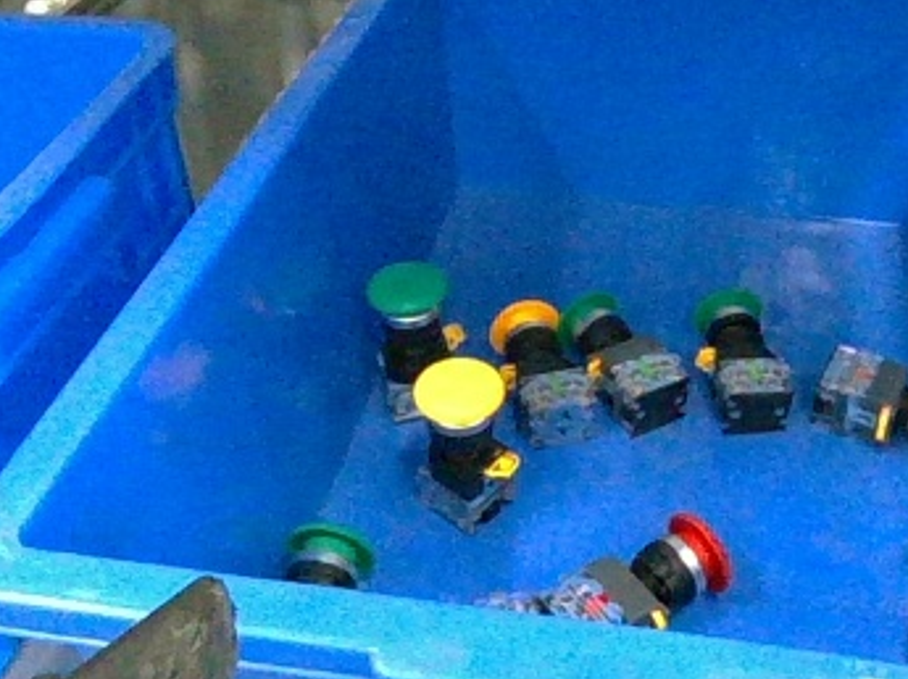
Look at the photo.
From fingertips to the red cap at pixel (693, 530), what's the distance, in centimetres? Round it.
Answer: 35
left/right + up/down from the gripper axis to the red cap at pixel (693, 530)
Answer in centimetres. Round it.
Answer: right 5, down 21
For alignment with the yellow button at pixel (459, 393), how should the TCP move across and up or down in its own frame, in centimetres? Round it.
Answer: left 5, down 17
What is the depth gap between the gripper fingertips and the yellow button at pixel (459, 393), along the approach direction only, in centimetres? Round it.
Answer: 32
